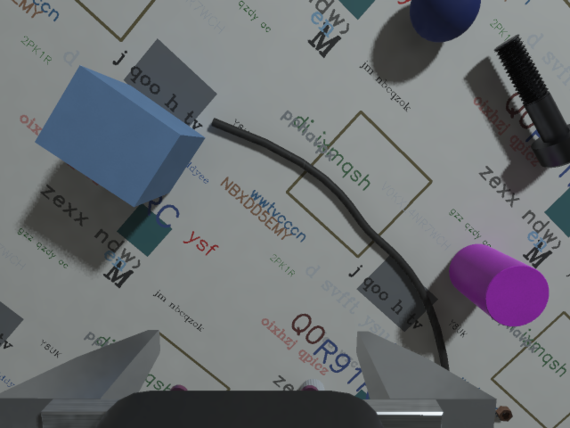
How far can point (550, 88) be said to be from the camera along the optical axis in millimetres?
253

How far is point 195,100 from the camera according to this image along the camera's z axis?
254 mm

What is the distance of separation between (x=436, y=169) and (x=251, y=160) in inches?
5.08

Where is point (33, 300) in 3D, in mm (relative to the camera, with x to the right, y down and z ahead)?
(-182, 62, 278)

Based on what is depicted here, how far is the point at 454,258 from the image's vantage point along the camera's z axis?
0.888 ft

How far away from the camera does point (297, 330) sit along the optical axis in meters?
0.28

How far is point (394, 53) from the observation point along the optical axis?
24.9 centimetres

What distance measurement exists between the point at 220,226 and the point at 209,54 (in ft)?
0.38

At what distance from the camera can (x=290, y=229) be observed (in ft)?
0.88

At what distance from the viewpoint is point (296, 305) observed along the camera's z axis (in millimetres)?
279

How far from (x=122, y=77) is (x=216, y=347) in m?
0.20

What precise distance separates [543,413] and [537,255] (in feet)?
0.43

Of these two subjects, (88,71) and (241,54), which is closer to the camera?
(88,71)

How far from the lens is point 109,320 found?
28.1cm

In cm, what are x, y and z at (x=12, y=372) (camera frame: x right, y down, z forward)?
(-20.4, 11.8, 28.8)

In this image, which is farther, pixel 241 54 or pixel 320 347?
pixel 320 347

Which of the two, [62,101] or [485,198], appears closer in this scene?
[62,101]

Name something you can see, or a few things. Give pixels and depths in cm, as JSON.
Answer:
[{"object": "bolt", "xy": [542, 110], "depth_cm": 23.4}, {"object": "ball", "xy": [443, 18], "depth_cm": 21.3}, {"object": "cylinder", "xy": [500, 284], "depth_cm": 22.3}, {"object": "nut", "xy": [506, 415], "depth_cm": 29.3}, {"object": "block", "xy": [118, 137], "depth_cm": 19.6}]
